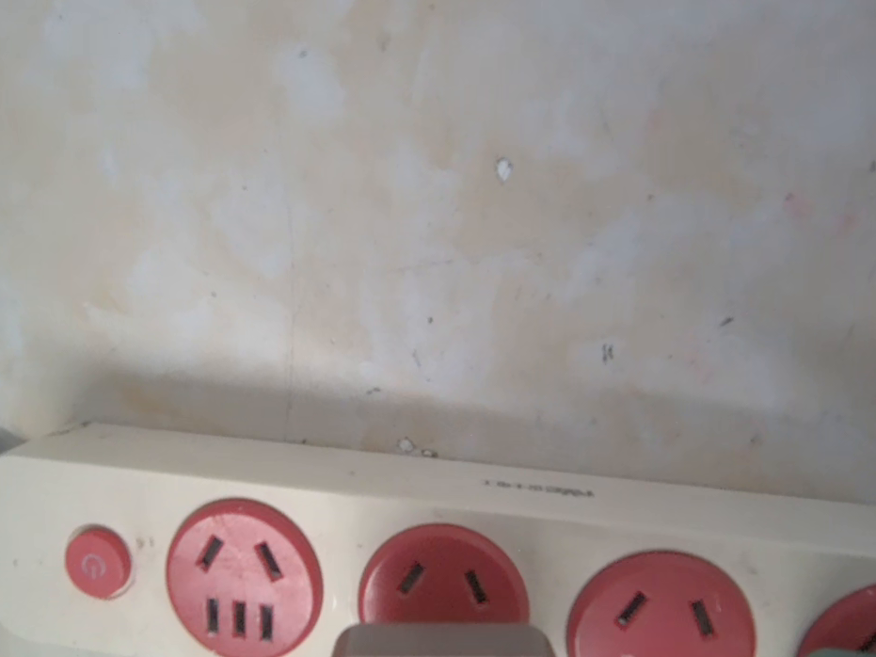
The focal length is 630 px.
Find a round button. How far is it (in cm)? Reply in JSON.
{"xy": [99, 564], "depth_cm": 14.4}
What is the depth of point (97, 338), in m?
0.166
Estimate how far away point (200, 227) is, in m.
0.155
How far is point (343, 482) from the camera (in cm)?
13.9
